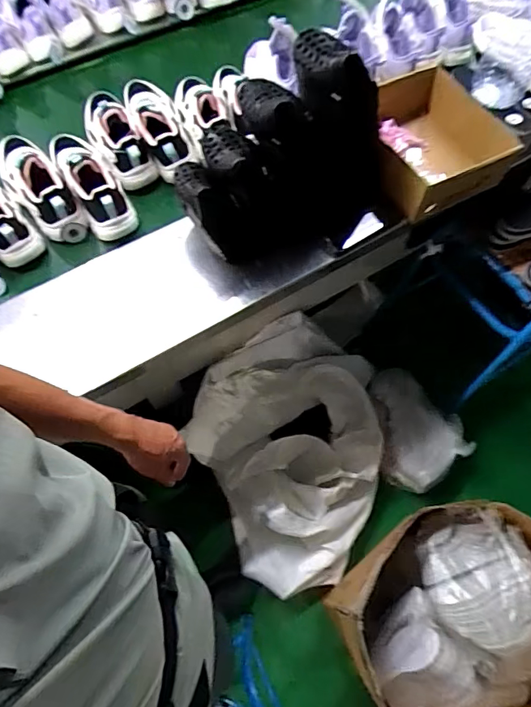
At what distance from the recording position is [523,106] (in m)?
0.863

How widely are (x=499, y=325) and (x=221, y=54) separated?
3.115ft

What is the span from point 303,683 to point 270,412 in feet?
2.271

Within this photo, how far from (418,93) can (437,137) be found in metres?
0.095

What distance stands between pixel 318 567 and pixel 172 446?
75.4 cm

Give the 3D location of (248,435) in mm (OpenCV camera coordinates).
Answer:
(-45, 215, 1192)

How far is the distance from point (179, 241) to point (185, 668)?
685mm

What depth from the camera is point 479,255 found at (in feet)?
3.343

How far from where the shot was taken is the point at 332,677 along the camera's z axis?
3.799 feet

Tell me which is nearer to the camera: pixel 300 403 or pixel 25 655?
pixel 25 655

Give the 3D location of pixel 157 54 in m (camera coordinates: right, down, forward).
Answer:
(-0.280, -0.772, 1.169)

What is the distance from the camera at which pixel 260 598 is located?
1.256m

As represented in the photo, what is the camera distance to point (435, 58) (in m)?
1.068

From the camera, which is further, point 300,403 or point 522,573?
point 300,403

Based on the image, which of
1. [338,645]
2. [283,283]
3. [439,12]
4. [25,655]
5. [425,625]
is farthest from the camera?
[338,645]

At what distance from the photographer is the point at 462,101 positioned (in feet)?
2.951

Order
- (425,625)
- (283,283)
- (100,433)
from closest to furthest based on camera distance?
(100,433)
(283,283)
(425,625)

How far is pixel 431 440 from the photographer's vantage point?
1.230 metres

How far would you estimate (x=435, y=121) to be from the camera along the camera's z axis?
3.105 ft

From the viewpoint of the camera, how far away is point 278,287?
0.823 metres

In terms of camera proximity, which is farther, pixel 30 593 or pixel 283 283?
pixel 283 283

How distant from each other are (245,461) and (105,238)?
0.642 meters

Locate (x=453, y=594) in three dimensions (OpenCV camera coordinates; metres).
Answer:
(0.366, 0.471, 0.884)
